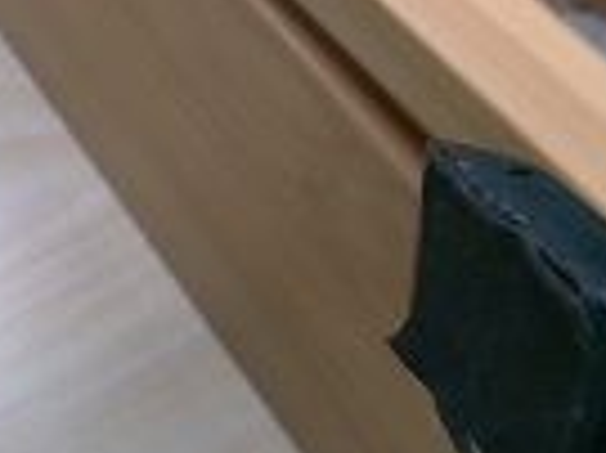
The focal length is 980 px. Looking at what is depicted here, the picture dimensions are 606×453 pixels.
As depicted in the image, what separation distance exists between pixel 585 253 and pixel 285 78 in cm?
8.2

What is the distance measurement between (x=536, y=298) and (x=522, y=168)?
18mm

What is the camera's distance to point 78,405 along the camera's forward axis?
18.6cm

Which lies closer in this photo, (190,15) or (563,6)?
(190,15)

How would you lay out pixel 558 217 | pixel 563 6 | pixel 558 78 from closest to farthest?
pixel 558 217 → pixel 558 78 → pixel 563 6

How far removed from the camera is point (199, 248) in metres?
0.197

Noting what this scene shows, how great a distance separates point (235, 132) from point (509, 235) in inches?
3.59

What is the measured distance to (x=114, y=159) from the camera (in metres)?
0.211

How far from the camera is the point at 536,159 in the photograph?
132 millimetres

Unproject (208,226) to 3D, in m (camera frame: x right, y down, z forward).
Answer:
(-0.019, 0.000, 0.192)

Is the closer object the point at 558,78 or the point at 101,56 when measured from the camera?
the point at 558,78

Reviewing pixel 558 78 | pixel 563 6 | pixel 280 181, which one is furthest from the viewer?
pixel 563 6

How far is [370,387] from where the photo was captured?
172 millimetres

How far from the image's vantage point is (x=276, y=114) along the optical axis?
0.536 ft

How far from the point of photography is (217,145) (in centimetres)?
17.9

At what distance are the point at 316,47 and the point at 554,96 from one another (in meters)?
0.037

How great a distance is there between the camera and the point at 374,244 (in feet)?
0.515

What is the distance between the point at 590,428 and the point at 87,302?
135 mm

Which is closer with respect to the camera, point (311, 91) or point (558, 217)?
point (558, 217)

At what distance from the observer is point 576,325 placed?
0.081 meters

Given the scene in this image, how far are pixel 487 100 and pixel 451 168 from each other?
0.038m

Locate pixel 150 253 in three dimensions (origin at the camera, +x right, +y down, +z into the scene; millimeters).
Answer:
(-34, 6, 211)

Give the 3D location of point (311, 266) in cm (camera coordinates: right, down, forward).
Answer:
(0.1, 0.7, 17.2)
